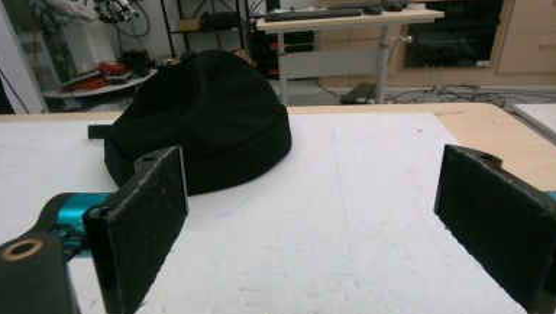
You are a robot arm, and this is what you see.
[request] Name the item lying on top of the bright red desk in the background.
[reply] The background desk isn't red; it has a light wood-coloured top, with dark keyboards on it.
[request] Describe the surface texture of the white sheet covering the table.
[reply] The white sheet looks slightly rough, with small dents and faint marks.
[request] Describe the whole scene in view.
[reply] A black cap rests on a white-covered table between the two dark jaws of a gripper. Behind it is a cluttered room with a desk holding keyboards, shelving, and cables on the floor. Part of some robotic equipment is visible at the upper left.
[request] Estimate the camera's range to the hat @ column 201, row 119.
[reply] 10.0 inches
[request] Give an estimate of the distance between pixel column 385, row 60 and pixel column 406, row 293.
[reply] 74.8 inches
